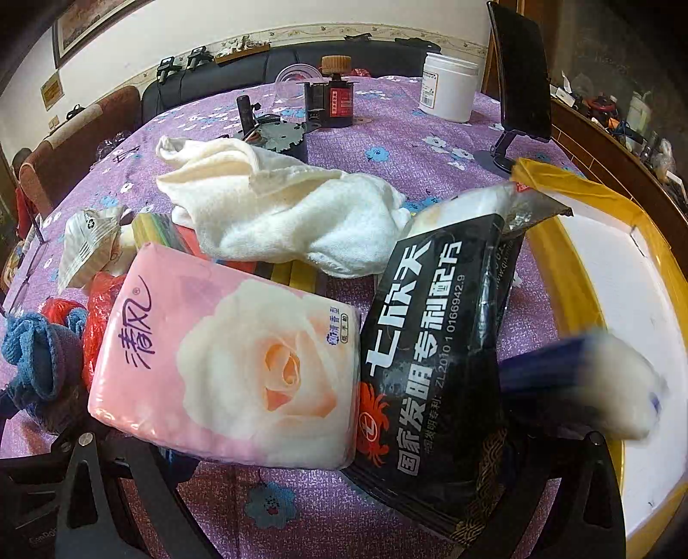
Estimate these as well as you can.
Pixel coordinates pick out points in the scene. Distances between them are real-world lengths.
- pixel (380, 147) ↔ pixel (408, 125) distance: 3.6 in
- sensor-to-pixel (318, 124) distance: 10.0 in
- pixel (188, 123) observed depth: 13.8 in
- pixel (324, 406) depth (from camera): 2.8 in
